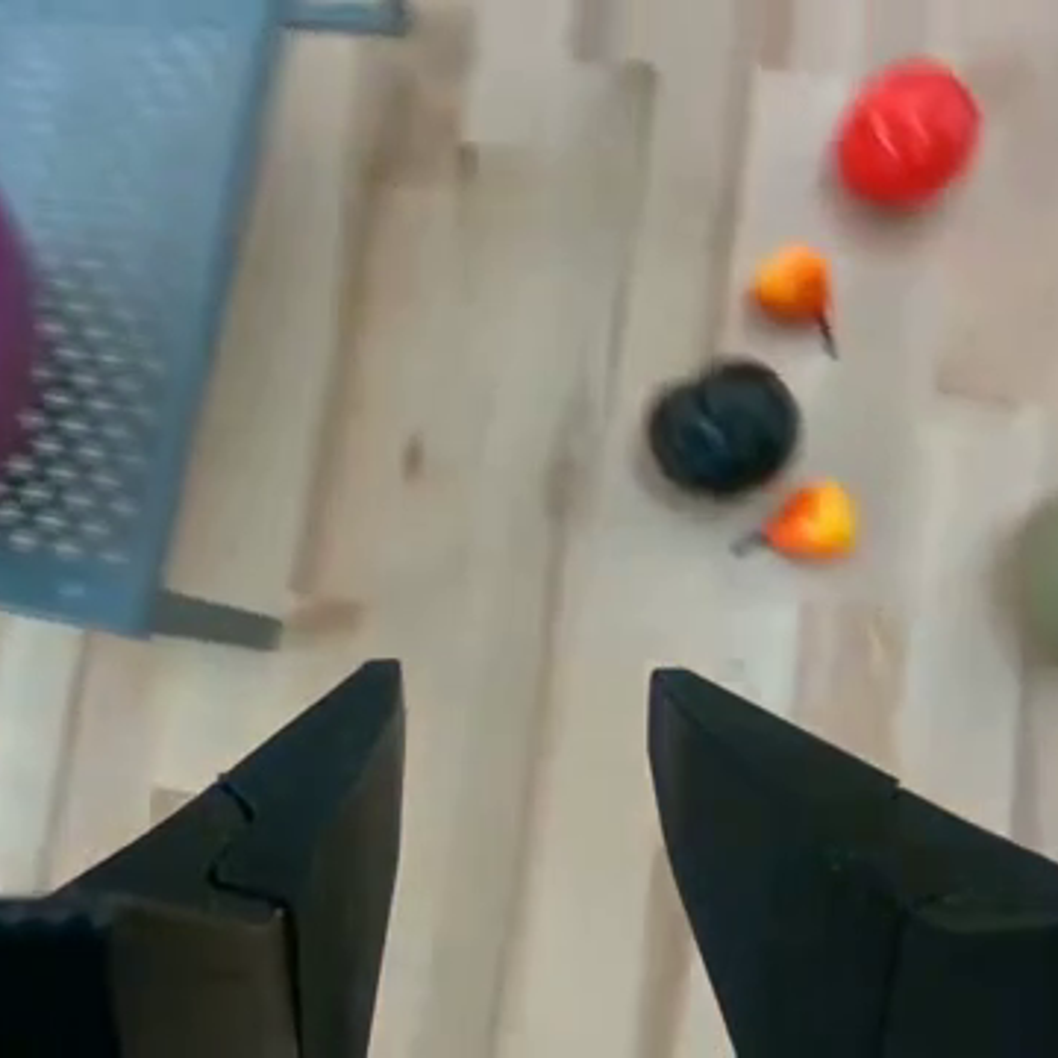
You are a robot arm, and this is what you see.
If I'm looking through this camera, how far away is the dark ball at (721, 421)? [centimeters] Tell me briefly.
From the viewpoint of this photo, the dark ball at (721, 421) is 35.3 centimeters away.

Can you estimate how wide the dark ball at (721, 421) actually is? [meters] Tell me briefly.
To fit around the dark ball at (721, 421), the fingers should spread 0.056 meters.

